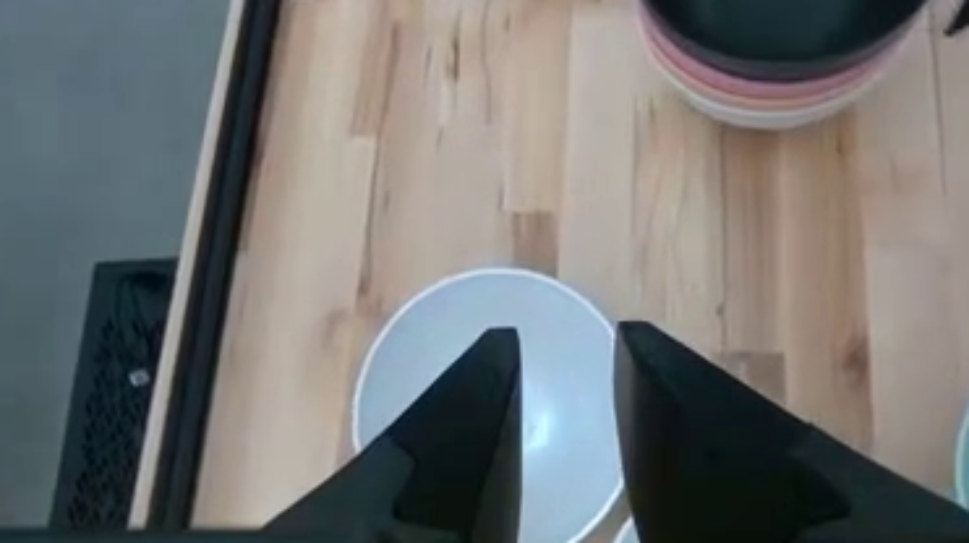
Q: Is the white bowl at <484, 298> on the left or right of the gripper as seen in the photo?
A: left
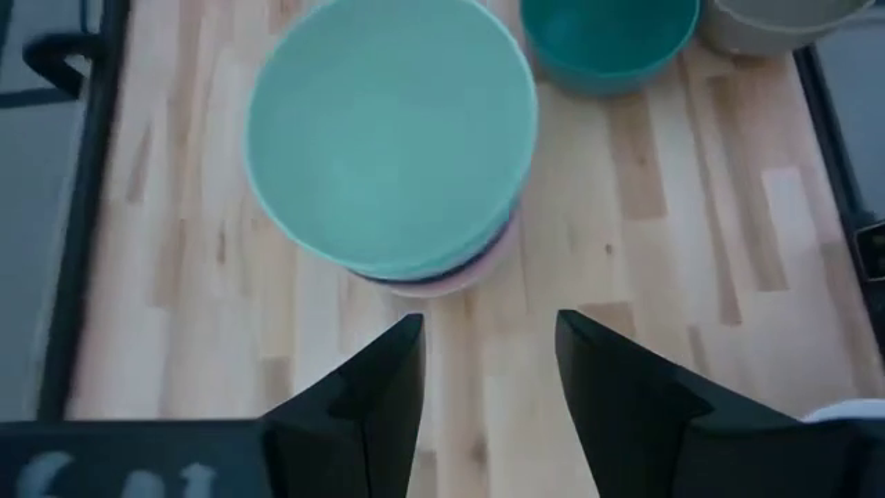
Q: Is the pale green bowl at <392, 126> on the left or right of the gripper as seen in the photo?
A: left
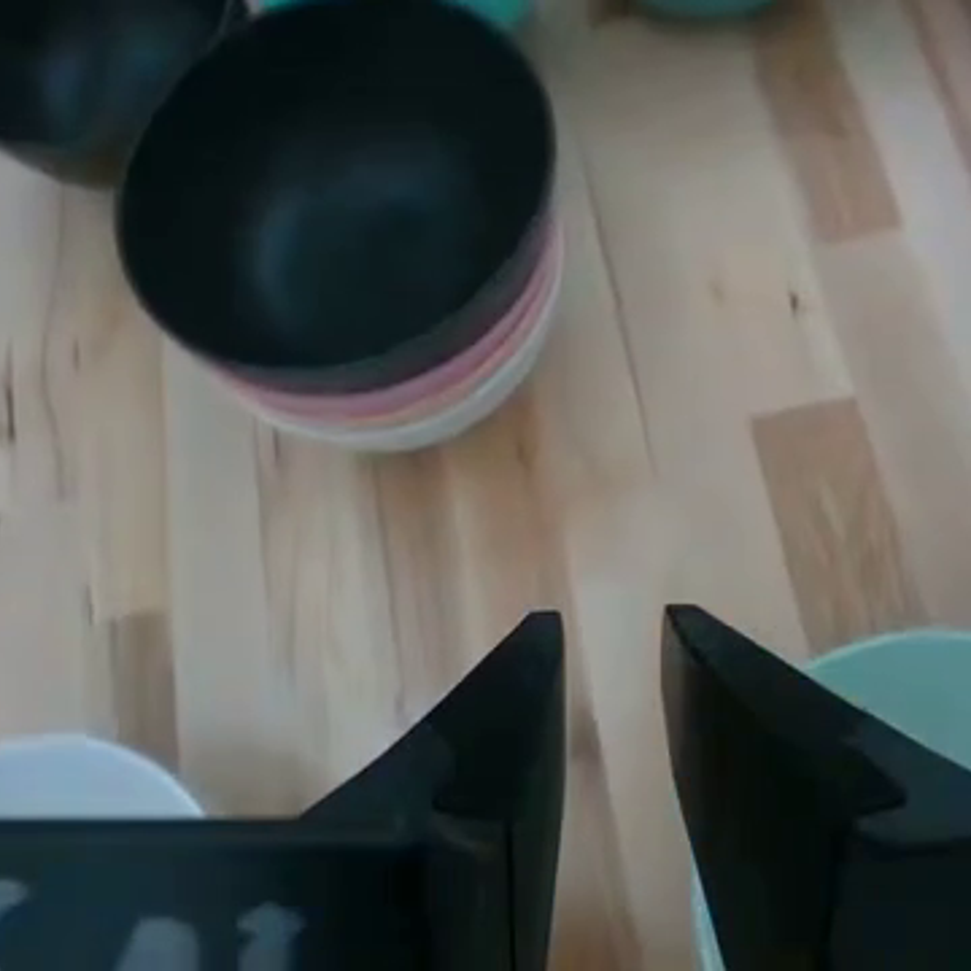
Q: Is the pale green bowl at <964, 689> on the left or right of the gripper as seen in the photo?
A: right
